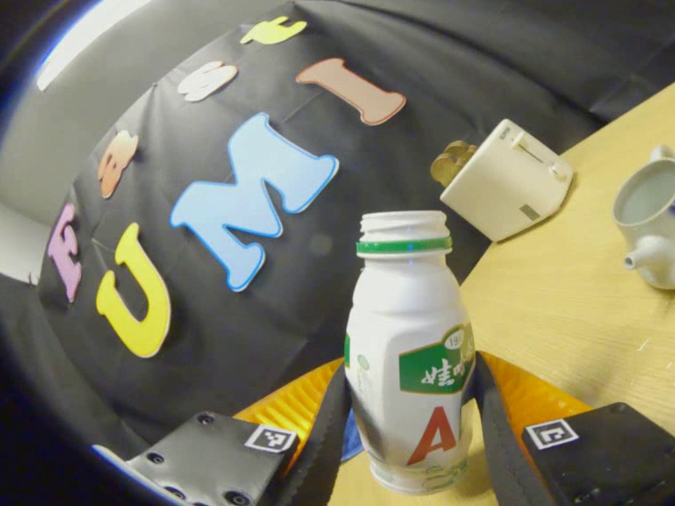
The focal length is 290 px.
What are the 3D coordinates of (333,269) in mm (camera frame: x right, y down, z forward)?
(-10, 40, 601)

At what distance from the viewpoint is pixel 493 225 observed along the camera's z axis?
515 millimetres

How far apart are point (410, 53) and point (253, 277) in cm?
88.8

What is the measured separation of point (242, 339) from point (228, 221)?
0.293 metres

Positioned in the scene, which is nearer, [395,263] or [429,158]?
[395,263]

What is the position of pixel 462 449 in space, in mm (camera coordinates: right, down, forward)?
(52, 115, 102)

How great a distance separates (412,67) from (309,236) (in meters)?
0.694

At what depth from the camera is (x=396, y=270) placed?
102mm

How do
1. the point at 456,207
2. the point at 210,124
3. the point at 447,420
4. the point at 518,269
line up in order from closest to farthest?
the point at 447,420 < the point at 518,269 < the point at 456,207 < the point at 210,124

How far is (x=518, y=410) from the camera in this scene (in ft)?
0.238

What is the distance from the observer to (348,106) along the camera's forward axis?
67.0 cm

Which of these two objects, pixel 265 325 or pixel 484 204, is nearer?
pixel 484 204

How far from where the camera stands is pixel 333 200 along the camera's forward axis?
2.029 feet

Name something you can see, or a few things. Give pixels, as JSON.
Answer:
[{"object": "table", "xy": [663, 356]}]

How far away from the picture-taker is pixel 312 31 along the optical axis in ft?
2.538

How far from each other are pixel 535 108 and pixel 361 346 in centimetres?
93.1

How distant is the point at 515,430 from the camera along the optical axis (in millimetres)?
62

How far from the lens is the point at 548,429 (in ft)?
0.171
